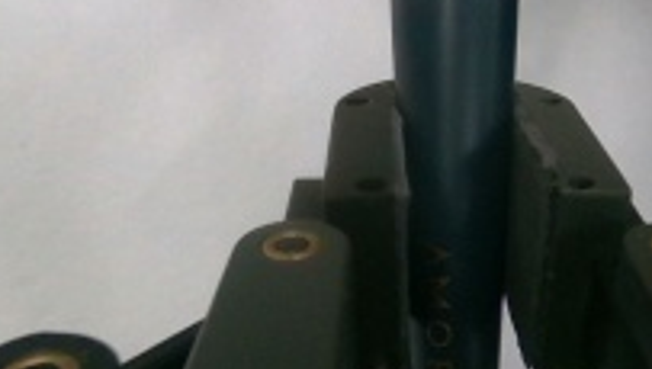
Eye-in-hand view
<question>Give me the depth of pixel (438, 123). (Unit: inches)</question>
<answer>3.4in</answer>
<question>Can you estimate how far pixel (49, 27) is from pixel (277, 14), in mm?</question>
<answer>64mm</answer>
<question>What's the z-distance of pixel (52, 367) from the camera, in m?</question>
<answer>0.066m</answer>
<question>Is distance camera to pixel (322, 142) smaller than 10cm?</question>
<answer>no</answer>
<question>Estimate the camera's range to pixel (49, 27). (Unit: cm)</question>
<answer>21.0cm</answer>
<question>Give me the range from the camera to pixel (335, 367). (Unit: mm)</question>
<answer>60mm</answer>
